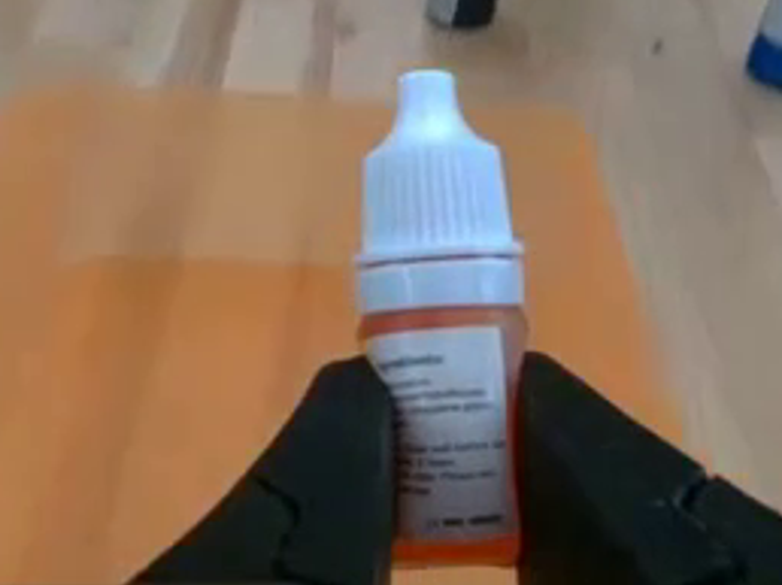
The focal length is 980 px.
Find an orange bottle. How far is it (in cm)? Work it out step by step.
Pixel: (441, 265)
Edges: (442, 74), (442, 562)
Span in the image = 562 - 74 = 488 px
True span ≈ 5.0 cm
Distance = focal length · true span / span in the image = 980 · 5.0 / 488 = 10.0 cm
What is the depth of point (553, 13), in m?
0.491
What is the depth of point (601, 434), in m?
0.082
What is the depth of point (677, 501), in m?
0.070
